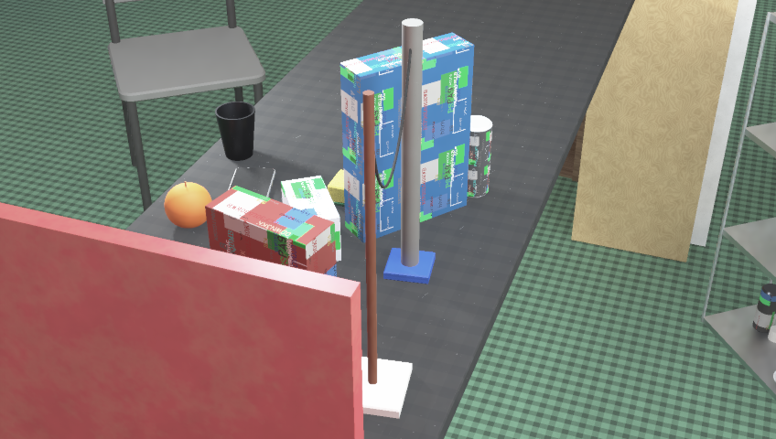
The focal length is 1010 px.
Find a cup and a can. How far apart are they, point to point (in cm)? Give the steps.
Cup: pixel (236, 129), depth ≈ 176.0 cm
Can: pixel (479, 156), depth ≈ 164.9 cm
Difference across the image ≈ 41.9 cm
Depth difference = 176.0 − 164.9 = 11.1 cm
Distance = √(difference across the image² + depth difference²) = √(41.9² + 11.1²) = 43.3 cm
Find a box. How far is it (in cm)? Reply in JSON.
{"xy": [436, 131], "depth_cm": 156.1}
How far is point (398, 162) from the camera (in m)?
1.55
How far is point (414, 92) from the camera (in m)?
1.35
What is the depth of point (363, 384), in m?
1.30
